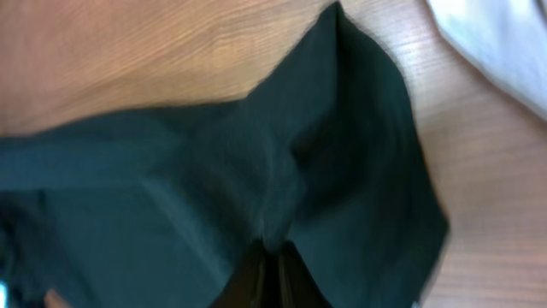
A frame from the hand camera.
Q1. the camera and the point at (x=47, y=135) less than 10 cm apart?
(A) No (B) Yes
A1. A

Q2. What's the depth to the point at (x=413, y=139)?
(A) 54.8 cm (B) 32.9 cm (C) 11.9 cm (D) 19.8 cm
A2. D

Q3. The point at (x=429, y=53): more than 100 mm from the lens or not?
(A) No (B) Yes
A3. B

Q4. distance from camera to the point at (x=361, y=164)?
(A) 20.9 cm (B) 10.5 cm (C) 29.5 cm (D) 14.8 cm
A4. A

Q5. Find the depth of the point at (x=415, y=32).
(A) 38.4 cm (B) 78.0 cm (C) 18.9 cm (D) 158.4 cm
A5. C

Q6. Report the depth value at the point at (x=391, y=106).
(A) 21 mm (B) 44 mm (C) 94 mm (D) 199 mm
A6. D

